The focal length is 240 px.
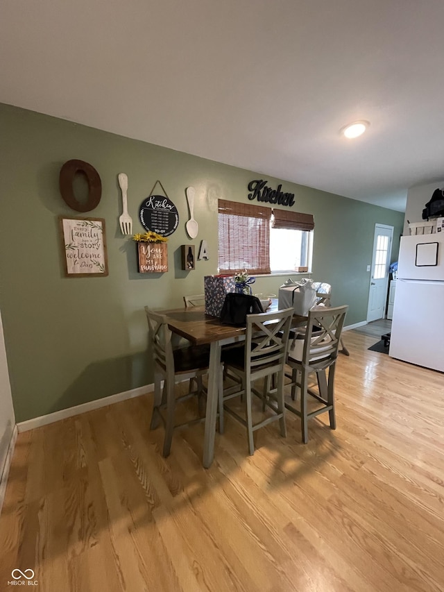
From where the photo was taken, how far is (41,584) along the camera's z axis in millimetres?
1016

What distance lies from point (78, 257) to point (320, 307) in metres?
2.04

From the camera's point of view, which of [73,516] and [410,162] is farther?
[410,162]

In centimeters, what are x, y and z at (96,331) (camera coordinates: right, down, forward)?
(-112, 32, 216)

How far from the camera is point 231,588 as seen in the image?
1004 millimetres

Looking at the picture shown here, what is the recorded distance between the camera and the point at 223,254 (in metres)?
2.90

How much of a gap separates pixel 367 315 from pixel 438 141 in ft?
11.7

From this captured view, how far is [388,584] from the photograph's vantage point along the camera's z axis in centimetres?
102

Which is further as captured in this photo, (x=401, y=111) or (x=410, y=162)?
(x=410, y=162)

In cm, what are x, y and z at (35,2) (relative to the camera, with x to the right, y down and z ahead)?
(-78, -123, 101)

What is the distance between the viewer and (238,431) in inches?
75.8

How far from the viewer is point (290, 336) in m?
2.26

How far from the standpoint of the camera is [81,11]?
1053 mm

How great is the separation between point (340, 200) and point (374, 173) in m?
1.07

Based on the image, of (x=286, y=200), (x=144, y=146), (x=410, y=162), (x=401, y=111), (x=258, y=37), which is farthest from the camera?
(x=286, y=200)

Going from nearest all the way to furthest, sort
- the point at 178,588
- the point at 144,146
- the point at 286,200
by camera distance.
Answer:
the point at 178,588 < the point at 144,146 < the point at 286,200

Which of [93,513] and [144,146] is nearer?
[93,513]

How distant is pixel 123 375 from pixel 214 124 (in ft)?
7.68

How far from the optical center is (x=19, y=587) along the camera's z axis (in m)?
1.01

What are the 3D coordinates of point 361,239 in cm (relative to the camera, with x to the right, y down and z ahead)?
(261, -107, 456)

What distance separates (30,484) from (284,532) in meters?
1.49

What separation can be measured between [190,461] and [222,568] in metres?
0.61

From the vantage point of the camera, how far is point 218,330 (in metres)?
1.54
